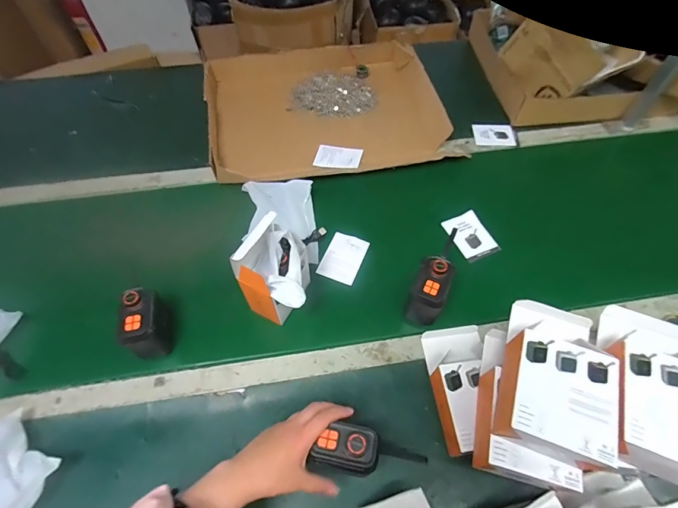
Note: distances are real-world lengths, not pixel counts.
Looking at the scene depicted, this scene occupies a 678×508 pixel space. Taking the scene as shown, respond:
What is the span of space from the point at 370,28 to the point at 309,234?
135.5cm

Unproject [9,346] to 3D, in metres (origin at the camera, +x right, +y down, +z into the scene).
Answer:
(-0.559, 0.156, 0.633)

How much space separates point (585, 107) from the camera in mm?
835

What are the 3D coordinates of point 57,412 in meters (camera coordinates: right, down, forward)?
(-0.403, 0.228, 0.536)

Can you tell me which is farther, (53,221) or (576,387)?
(53,221)

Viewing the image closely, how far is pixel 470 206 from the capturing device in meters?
0.78

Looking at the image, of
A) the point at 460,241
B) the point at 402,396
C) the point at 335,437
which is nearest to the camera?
the point at 335,437

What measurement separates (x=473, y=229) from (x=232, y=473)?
22.48 inches

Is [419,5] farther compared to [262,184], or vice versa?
[419,5]

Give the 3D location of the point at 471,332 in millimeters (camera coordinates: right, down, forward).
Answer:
(212, 126, 598)

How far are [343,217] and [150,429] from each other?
466 mm

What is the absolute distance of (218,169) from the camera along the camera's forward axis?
0.76 metres

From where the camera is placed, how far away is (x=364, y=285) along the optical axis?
0.67 metres

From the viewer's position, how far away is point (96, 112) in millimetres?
861

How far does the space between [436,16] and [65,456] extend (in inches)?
74.12

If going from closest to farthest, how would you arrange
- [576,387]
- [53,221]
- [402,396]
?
[576,387]
[402,396]
[53,221]

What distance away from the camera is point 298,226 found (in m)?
0.70

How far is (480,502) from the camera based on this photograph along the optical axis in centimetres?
48.2

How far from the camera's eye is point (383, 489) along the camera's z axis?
0.49 metres

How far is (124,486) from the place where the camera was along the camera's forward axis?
494 millimetres

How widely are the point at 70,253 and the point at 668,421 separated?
1.16 metres

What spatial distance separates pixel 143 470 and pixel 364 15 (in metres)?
1.79

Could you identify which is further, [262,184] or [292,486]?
[262,184]
